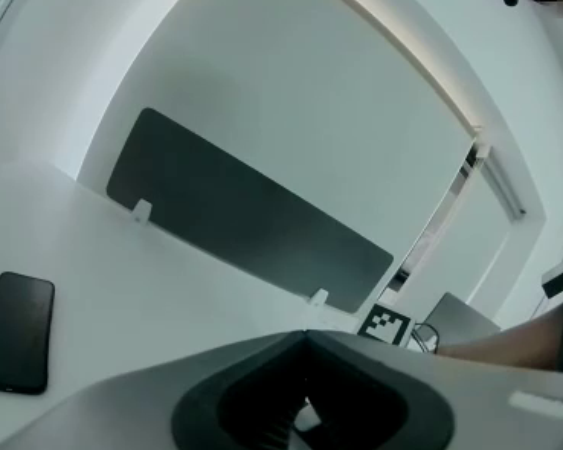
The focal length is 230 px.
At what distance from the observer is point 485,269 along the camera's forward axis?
1.05 meters

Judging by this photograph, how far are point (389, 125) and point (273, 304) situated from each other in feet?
2.25

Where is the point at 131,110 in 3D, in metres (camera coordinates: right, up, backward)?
(-0.442, 0.328, -0.582)

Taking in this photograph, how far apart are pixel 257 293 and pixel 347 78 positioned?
0.70 meters

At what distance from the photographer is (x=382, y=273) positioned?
0.71 meters

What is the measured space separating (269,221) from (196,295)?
0.26 meters

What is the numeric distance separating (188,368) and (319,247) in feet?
1.93

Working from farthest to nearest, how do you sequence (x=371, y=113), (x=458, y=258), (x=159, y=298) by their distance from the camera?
(x=458, y=258) → (x=371, y=113) → (x=159, y=298)

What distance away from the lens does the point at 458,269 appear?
1.00m

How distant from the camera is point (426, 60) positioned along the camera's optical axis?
64.1 cm

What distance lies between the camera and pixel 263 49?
0.58 m

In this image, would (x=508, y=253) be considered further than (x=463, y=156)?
Yes

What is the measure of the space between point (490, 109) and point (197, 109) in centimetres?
106.4

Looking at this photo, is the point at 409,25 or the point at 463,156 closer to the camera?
the point at 409,25

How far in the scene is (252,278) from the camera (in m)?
0.63

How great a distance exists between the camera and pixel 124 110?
0.58m

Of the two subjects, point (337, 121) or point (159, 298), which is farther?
point (337, 121)

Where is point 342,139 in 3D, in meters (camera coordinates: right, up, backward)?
(0.192, 0.276, -0.693)

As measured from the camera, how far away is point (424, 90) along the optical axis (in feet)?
2.24

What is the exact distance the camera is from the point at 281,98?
0.63m

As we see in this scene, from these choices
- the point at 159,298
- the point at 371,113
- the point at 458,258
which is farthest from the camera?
the point at 458,258

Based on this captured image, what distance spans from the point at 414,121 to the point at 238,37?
2.135 ft

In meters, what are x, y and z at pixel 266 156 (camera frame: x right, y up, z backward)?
(-0.048, 0.205, -0.674)
